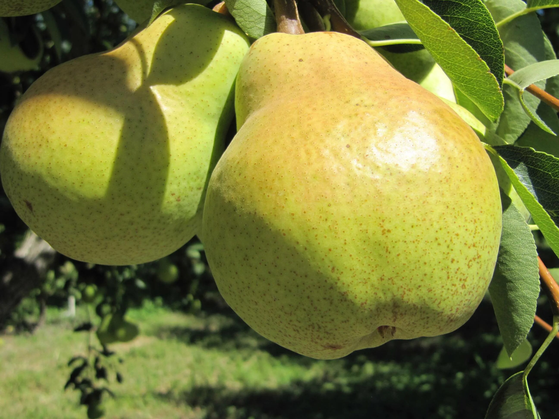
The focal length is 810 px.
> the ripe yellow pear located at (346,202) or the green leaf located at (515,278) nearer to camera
It's the ripe yellow pear.
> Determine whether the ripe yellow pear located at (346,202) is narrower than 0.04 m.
nope
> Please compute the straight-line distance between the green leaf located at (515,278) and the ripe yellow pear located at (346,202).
They're about 2.8 in apart.
